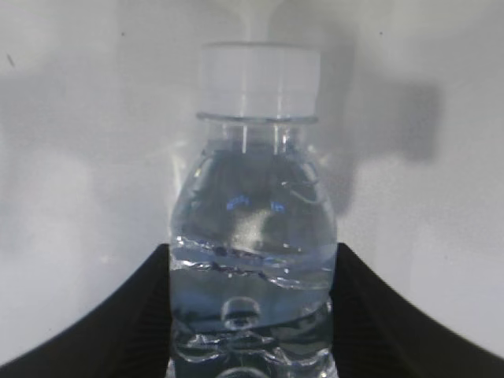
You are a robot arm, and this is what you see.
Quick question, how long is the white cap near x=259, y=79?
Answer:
40 mm
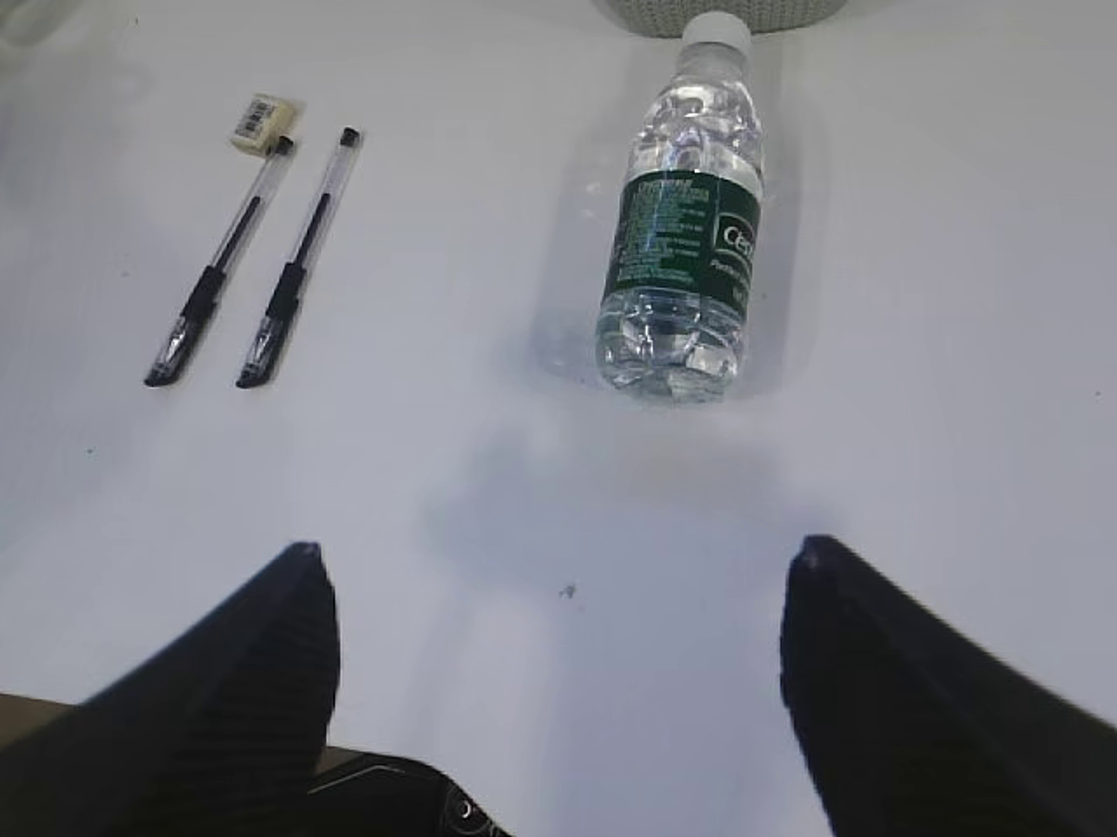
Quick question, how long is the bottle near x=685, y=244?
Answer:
163 mm
